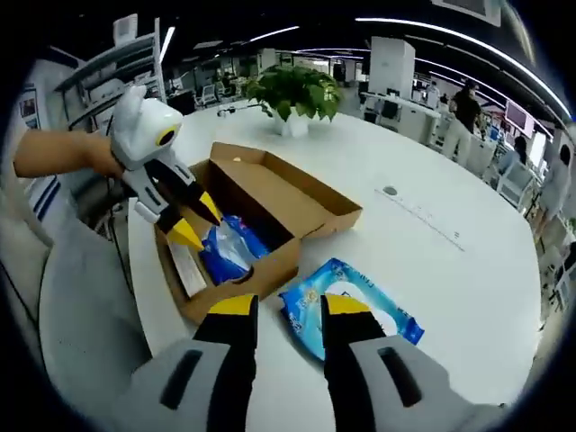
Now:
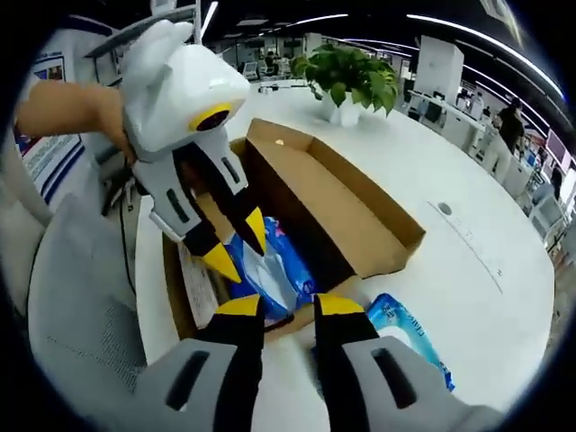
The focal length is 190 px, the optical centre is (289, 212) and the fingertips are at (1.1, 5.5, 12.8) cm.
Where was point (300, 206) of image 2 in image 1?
[256, 204]
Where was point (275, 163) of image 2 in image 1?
[234, 175]
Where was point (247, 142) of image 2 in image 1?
[211, 162]
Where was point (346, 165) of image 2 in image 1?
[293, 169]
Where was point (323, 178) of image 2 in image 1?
[274, 182]
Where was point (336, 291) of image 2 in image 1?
[282, 250]
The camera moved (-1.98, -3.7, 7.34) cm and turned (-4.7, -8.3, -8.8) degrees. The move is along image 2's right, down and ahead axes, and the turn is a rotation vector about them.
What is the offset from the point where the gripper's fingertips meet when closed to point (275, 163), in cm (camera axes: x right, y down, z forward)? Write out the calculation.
Match in image 1: (234, 175)
Lens distortion: small
Corrected for the turn = (234, 175) rotated by (4.7, 8.3, 8.8) degrees = (269, 154)
Shift in y = 154 − 163 = -9 px, too small to triangulate
Estimated depth ≈ 26.4 cm
Right of the camera ≈ -1.9 cm
Down from the camera ≈ -7.1 cm
From the fingertips = (right, down, depth) − fingertips = (-1.9, -7.1, 26.4) − (1.1, 5.5, 12.8) = (-3.0, -12.6, 13.6) cm
Between the fingers? no
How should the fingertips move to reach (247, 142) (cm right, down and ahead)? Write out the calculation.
Match in image 1: (211, 162)
Lens distortion: small
Corrected for the turn = (211, 162) rotated by (4.7, 8.3, 8.8) degrees = (249, 138)
Shift in y = 138 − 142 = -4 px, too small to triangulate
Estimated depth ≈ 30.8 cm
Right of the camera ≈ -7.1 cm
Down from the camera ≈ -12.2 cm
From the fingertips = (right, down, depth) − fingertips = (-7.1, -12.2, 30.8) − (1.1, 5.5, 12.8) = (-8.2, -17.7, 18.0) cm
Between the fingers? no
